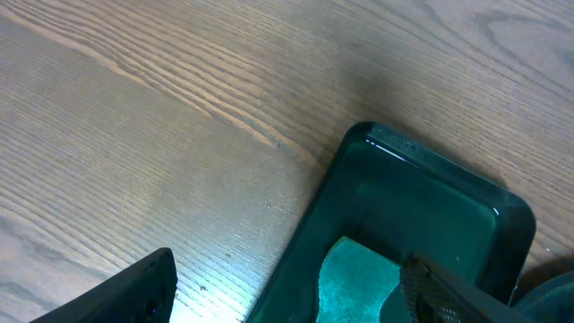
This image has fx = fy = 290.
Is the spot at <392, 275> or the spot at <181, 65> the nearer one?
the spot at <392, 275>
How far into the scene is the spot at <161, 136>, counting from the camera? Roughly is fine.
0.31 m
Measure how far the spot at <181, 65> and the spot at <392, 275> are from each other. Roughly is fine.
0.31 m
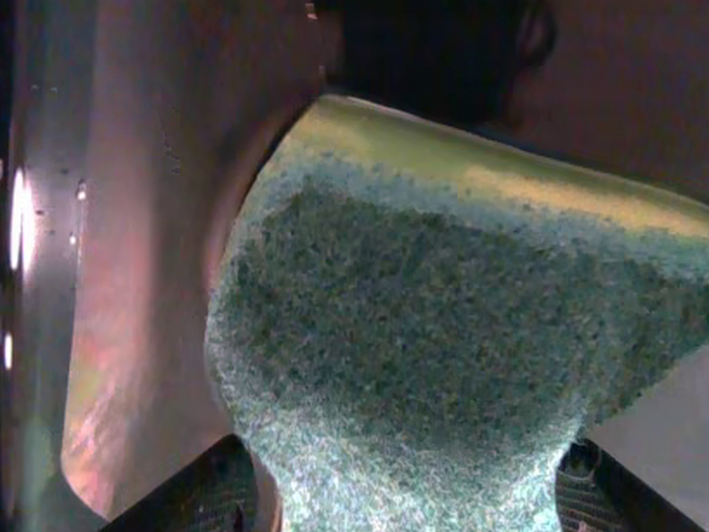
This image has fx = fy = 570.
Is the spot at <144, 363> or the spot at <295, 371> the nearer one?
the spot at <295, 371>
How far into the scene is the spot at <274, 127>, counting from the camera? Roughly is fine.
0.09 m
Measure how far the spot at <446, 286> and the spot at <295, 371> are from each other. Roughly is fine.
0.02 m
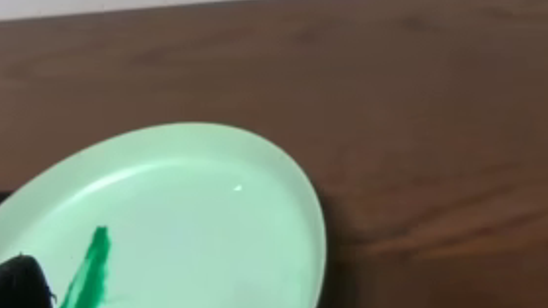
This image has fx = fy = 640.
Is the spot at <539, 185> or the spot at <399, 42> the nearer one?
the spot at <539, 185>
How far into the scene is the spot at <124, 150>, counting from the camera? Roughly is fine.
0.36 m
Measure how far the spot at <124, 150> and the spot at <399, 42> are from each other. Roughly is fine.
0.25 m
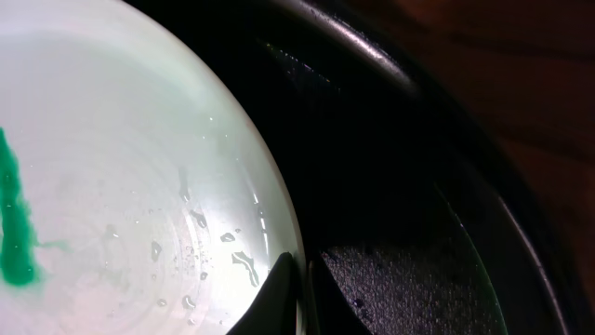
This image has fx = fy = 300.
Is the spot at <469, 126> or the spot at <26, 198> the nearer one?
the spot at <469, 126>
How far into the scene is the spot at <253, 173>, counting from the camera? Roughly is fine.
0.10 m
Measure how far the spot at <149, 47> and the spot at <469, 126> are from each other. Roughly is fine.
0.10 m
